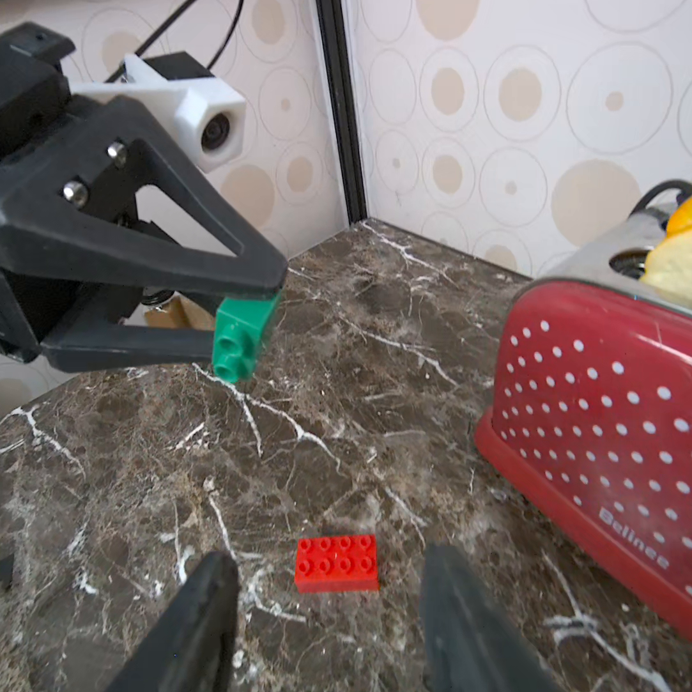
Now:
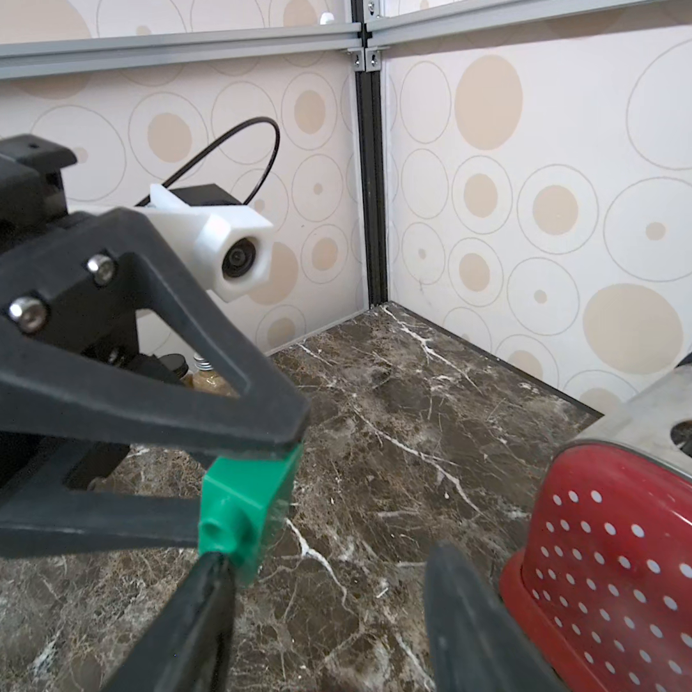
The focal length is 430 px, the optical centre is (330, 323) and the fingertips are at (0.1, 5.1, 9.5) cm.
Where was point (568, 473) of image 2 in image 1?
[522, 312]
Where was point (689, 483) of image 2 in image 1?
[619, 295]
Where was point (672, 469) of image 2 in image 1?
[607, 286]
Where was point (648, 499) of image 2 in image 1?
[586, 315]
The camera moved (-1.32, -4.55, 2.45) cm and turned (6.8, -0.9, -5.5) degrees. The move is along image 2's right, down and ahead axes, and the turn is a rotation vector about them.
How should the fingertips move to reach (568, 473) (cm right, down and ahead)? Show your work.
In image 1: (522, 312)
Lens distortion: small, but non-square pixels can throw off triangulation
Depth by eye ≈ 26.5 cm
Right of the camera ≈ 14.7 cm
Down from the camera ≈ 8.6 cm
From the fingertips = (right, down, depth) − fingertips = (14.7, 8.6, 26.5) − (0.1, 5.1, 9.5) = (14.6, 3.5, 17.0) cm
Between the fingers? no
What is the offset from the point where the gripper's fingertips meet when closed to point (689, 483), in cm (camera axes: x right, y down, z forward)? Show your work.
In image 1: (619, 295)
Lens distortion: small, but non-square pixels can throw off triangulation
Depth by eye ≈ 21.7 cm
Right of the camera ≈ 18.2 cm
Down from the camera ≈ 7.5 cm
From the fingertips = (right, down, depth) − fingertips = (18.2, 7.5, 21.7) − (0.1, 5.1, 9.5) = (18.1, 2.4, 12.2) cm
Between the fingers? no
